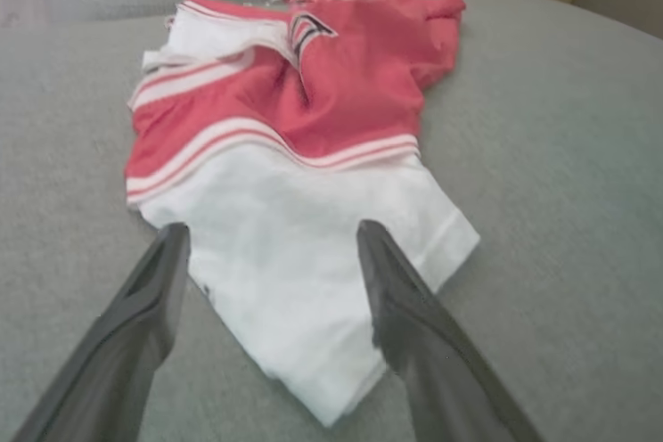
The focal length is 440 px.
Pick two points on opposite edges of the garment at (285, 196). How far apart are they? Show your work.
Actual size ≈ 13.5 cm
Opposite edges: (131, 206), (439, 187)
Size in pixels = √((439 - 131)² + (206 - 187)²) = 309 px
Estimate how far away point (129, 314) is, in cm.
7.7
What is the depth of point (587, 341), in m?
0.172
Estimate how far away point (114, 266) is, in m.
0.172
